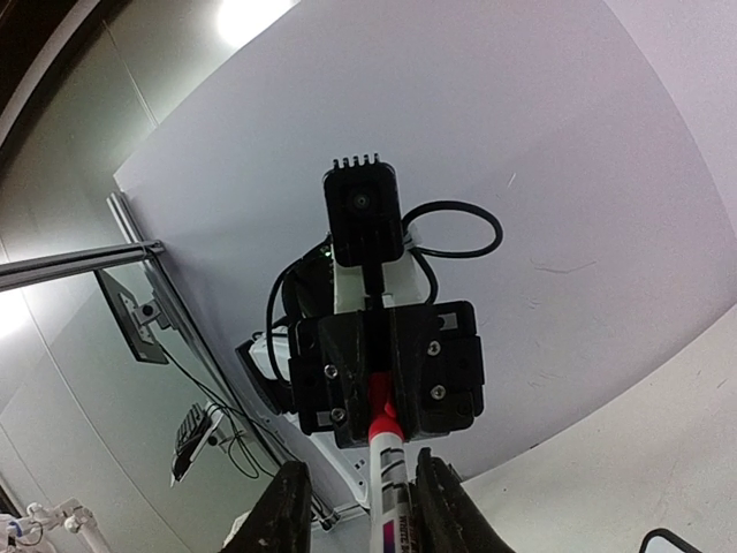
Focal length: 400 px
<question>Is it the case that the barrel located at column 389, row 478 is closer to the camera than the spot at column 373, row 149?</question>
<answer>yes</answer>
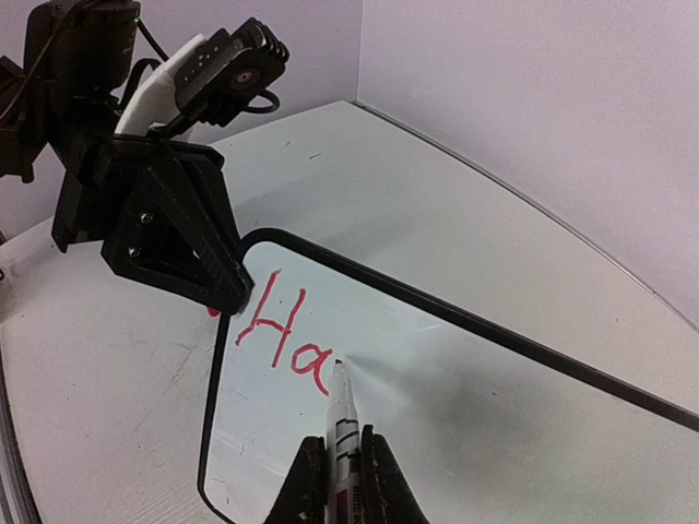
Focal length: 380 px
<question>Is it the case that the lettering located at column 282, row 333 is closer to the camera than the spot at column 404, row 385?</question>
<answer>no</answer>
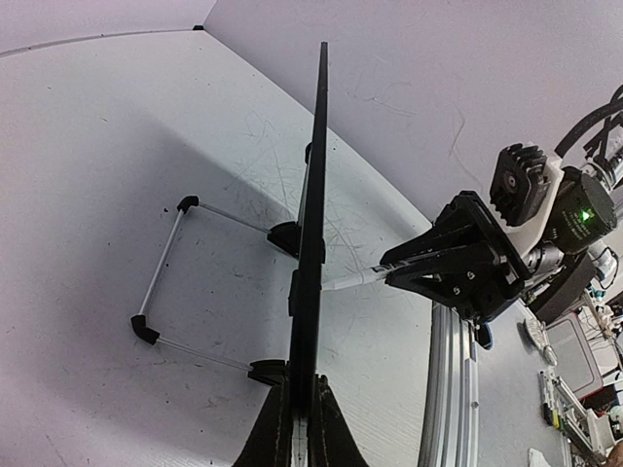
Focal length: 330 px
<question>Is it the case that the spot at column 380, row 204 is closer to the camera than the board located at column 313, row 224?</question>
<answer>no</answer>
